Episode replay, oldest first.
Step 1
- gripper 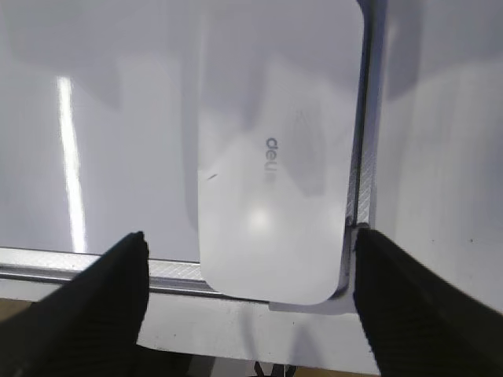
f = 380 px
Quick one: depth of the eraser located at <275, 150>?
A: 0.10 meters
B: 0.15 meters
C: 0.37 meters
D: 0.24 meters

B

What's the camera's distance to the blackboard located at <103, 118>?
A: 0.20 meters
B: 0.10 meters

A

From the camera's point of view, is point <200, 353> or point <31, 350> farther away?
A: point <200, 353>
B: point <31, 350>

A

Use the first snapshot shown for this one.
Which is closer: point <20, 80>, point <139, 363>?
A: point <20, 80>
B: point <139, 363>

A

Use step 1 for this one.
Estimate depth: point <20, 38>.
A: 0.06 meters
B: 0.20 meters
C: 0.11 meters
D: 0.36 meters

B

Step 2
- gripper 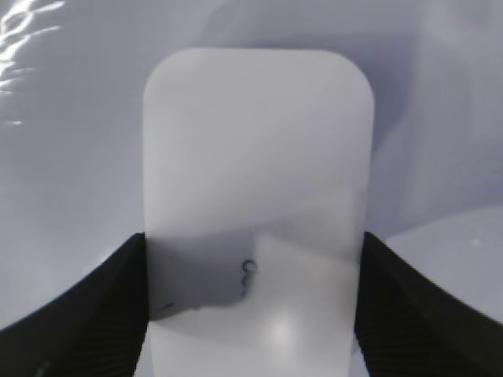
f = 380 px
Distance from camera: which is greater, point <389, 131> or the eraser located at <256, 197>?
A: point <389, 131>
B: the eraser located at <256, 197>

A

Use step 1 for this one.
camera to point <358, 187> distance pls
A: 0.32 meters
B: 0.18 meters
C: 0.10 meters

B

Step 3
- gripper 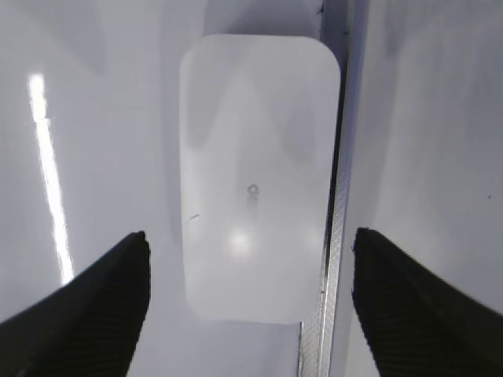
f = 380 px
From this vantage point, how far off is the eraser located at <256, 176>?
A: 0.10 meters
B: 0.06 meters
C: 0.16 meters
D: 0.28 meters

C

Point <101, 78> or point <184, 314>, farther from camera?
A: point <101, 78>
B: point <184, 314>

B

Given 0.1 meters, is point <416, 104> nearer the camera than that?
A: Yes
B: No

B

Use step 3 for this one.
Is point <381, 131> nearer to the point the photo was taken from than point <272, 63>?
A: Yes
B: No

B

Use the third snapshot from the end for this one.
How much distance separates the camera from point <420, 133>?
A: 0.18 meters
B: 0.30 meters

A

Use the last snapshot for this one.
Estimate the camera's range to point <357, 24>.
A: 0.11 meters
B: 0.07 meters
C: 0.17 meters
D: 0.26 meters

C

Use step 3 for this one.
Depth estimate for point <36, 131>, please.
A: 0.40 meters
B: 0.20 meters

B

